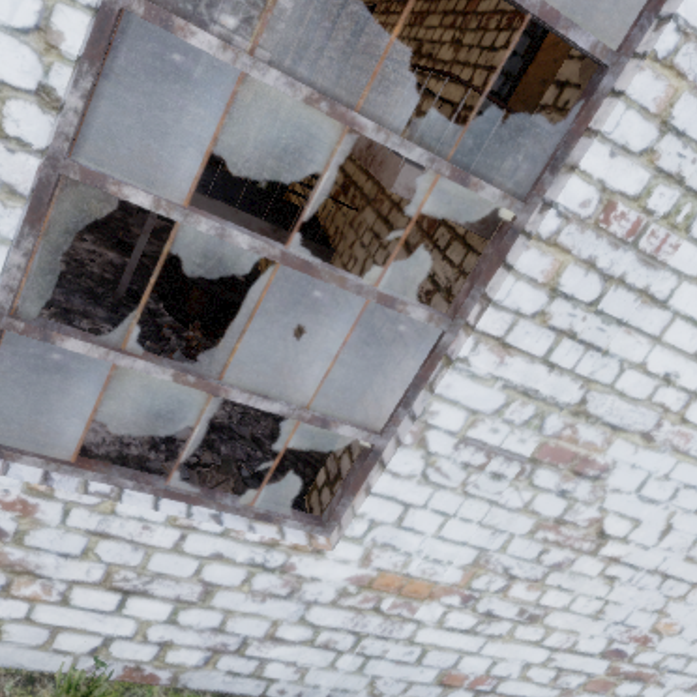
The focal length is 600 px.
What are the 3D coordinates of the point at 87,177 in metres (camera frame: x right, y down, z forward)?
(-1.50, -0.99, 3.33)

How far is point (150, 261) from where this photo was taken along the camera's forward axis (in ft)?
37.7

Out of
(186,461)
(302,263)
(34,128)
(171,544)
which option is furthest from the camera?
(186,461)

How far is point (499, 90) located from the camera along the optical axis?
22.6ft

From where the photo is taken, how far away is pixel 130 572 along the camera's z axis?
4.68 metres

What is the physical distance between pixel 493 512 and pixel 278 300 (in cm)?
750

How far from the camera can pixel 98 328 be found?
853 cm

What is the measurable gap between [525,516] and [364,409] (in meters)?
2.35

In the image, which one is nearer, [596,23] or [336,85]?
[596,23]

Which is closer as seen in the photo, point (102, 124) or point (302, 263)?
point (302, 263)

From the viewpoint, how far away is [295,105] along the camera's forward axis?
55.4 ft

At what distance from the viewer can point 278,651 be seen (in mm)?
5488

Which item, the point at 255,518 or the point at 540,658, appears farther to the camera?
the point at 540,658

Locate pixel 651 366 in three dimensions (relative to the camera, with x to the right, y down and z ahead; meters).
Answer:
(2.37, 0.11, 4.76)

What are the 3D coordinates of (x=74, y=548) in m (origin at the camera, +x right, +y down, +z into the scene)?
(-1.97, 1.40, 4.46)

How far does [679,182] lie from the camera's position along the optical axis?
3.99 meters

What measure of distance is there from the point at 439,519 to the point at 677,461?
7.15 feet

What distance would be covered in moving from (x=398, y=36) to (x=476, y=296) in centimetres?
841

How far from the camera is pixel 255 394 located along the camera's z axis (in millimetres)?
4333

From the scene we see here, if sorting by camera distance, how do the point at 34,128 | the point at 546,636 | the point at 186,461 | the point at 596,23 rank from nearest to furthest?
the point at 34,128 < the point at 596,23 < the point at 546,636 < the point at 186,461

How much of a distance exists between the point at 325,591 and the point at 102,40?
4.40 meters

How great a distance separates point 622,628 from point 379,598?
2.81m

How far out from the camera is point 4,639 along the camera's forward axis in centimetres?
476
